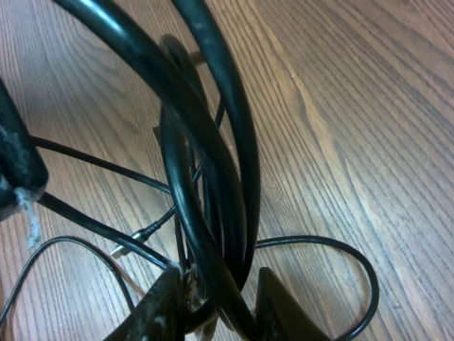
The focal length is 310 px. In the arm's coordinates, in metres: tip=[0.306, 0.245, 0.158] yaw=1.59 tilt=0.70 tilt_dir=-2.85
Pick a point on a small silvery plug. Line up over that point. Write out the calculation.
Small silvery plug: at (121, 251)
Spot straight below the gripper: (226, 281)
Error right in the image: about -0.141 m
Error up in the image: about 0.004 m
Image right, in the arm's axes = (cos(yaw), sin(yaw)) = (cos(1.59), sin(1.59)) = (-0.019, 1.000)
Image up, in the arm's axes = (-sin(yaw), cos(yaw)) = (-1.000, -0.019)
Move = error right * image right + error up * image up = -0.141 * (-0.019, 1.000) + 0.004 * (-1.000, -0.019) = (-0.001, -0.141) m
Goal = tip + move = (0.306, 0.245) + (-0.001, -0.141) = (0.305, 0.104) m
Distance to move = sqrt((-0.001)^2 + (-0.141)^2) = 0.141 m
Lined up already (within 0.02 m)? 0.141 >= 0.02, so no
